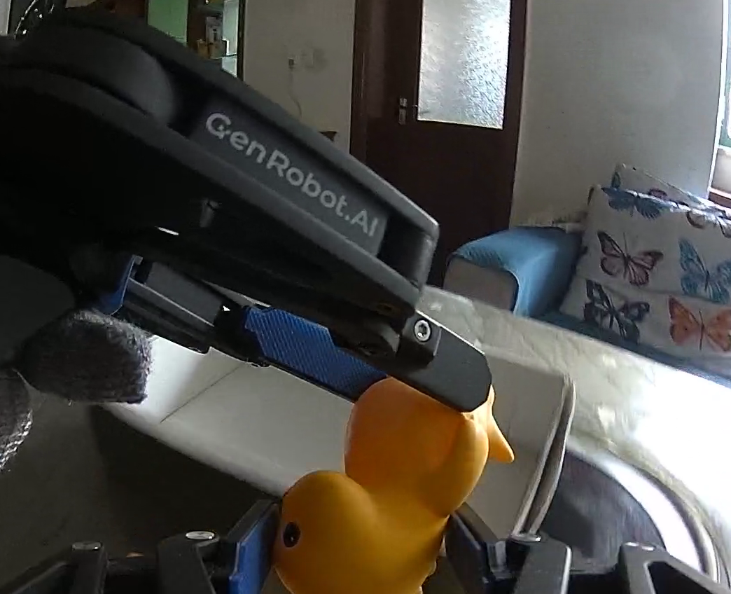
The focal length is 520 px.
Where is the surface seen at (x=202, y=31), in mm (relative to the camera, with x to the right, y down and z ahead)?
(-1075, -1853, 3113)

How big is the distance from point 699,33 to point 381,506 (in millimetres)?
2059

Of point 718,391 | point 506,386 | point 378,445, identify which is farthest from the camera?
point 718,391

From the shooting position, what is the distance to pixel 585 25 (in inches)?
65.54

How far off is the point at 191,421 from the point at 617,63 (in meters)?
1.930

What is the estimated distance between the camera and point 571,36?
1.711 metres

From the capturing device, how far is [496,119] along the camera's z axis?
7.265ft

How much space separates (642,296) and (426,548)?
1.495 m

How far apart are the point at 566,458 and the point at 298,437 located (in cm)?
19.9

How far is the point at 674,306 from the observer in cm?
131.9

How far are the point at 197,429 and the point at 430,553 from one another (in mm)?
278

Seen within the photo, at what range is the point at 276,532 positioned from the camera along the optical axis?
111 mm

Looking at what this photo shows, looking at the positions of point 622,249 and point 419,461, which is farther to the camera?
point 622,249

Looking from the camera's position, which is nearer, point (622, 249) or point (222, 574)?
point (222, 574)

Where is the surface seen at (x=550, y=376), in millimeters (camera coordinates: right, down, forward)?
(123, 50, 328)

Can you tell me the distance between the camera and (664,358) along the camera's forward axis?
1.276 metres

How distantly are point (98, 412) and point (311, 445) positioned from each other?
149mm

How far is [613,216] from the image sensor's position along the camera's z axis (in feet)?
4.858

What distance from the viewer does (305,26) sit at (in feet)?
8.119

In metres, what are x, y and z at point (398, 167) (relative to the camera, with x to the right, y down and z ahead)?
(0.164, -0.652, 2.550)

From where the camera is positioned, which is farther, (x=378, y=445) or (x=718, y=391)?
(x=718, y=391)

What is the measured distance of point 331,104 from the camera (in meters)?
2.498

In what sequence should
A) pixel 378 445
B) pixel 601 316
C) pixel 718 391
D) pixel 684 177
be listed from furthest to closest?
pixel 684 177
pixel 601 316
pixel 718 391
pixel 378 445
